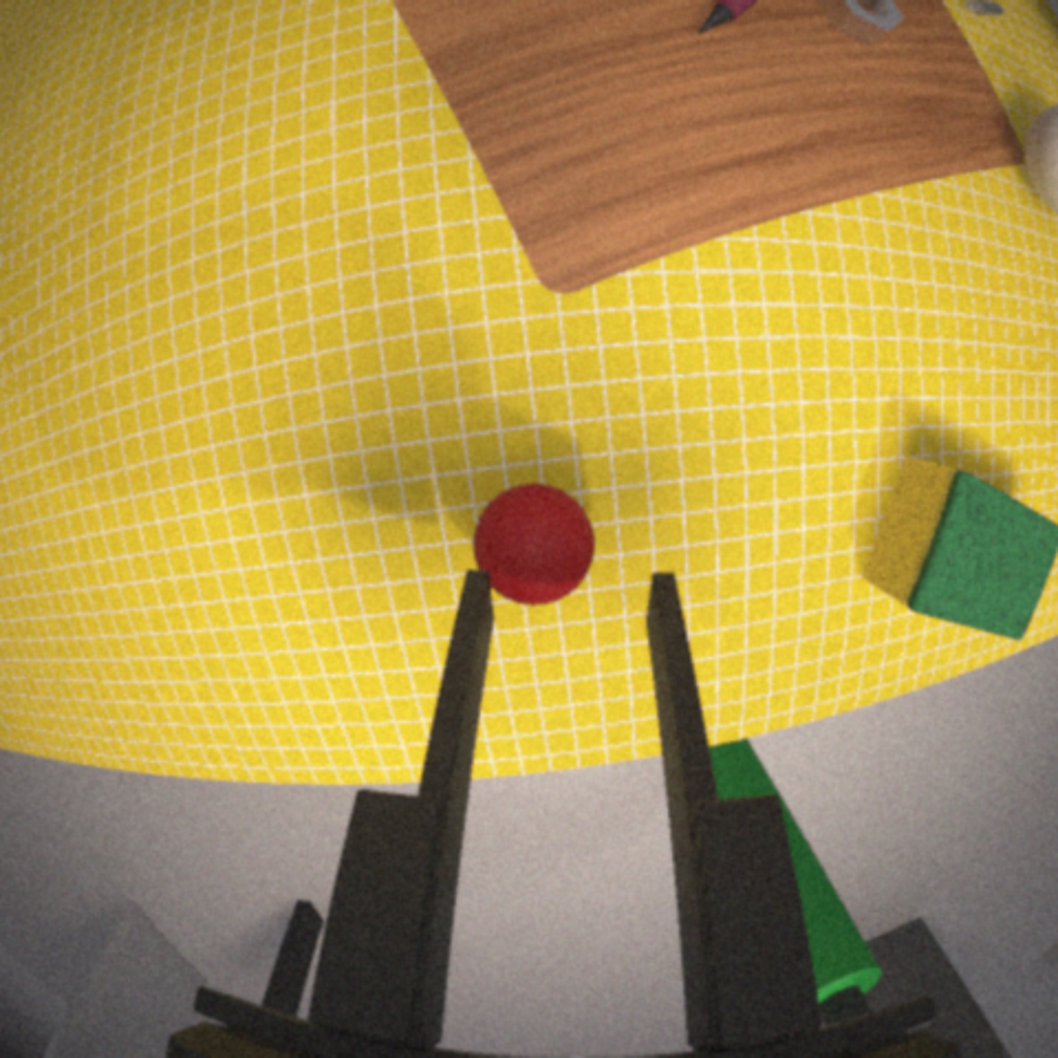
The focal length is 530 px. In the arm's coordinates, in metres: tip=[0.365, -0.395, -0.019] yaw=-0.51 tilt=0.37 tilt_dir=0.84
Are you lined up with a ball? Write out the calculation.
Ball: at (534, 543)
Where the gripper would land: (568, 586)
Error right in the picture ≈ -0.010 m
Error up in the picture ≈ 0.016 m
Picture right, in the arm's axes = (cos(yaw), sin(yaw)) = (cos(-0.51), sin(-0.51)) = (0.873, -0.488)
Picture up, in the arm's axes = (-sin(yaw), cos(yaw)) = (0.488, 0.873)
Move = error right × picture right + error up × picture up = -0.010 × (0.873, -0.488) + 0.016 × (0.488, 0.873) = (-0.001, 0.019) m
Target = tip + move = (0.365, -0.395) + (-0.001, 0.019) = (0.364, -0.376) m
Distance to move = √((-0.001)² + 0.019²) = 0.019 m
Lined up (within 0.02 m)? 0.019 < 0.02, so yes
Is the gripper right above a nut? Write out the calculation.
Nut: at (858, 20)
Where the gripper would land: (568, 586)
Error right in the picture ≈ 0.124 m
Error up in the picture ≈ 0.237 m
Picture right, in the arm's axes = (cos(yaw), sin(yaw)) = (cos(-0.51), sin(-0.51)) = (0.873, -0.488)
Picture up, in the arm's axes = (-sin(yaw), cos(yaw)) = (0.488, 0.873)
Move = error right × picture right + error up × picture up = 0.124 × (0.873, -0.488) + 0.237 × (0.488, 0.873) = (0.224, 0.146) m
Target = tip + move = (0.365, -0.395) + (0.224, 0.146) = (0.589, -0.249) m
Distance to move = √(0.224² + 0.146²) = 0.267 m
Lined up (within 0.02 m)? 0.267 ≥ 0.02, so no
